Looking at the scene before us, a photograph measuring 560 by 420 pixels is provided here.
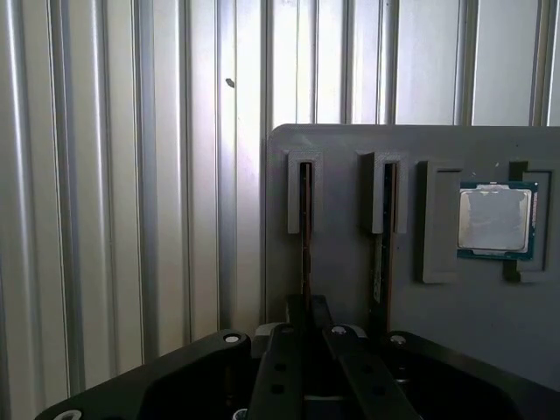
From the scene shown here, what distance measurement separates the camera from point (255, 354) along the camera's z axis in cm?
10.9

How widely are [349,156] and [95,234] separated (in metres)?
0.132

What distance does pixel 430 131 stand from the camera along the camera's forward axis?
0.537 ft

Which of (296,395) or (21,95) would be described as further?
(21,95)

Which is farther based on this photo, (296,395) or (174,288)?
(174,288)

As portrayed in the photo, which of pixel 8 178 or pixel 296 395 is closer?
pixel 296 395

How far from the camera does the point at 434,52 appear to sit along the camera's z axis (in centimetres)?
16.9

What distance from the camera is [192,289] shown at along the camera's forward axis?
17.7 cm

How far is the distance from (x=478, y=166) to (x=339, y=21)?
9.7 centimetres

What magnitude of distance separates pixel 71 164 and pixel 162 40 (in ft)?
0.247

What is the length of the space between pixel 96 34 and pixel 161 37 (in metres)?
0.031

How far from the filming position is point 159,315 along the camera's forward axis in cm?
17.8

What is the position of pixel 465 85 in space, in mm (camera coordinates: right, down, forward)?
(92, -64, 170)

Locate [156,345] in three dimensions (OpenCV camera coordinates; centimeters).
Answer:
(-6.5, 6.9, 18.0)

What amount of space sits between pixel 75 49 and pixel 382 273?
0.181 meters

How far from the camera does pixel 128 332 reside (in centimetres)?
17.9

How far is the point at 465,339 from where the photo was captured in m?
0.175

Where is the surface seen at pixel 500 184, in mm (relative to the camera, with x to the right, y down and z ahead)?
(102, -14, 159)

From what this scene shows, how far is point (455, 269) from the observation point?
0.162 metres

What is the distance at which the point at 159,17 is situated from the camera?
6.49 inches

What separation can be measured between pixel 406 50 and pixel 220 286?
0.491ft
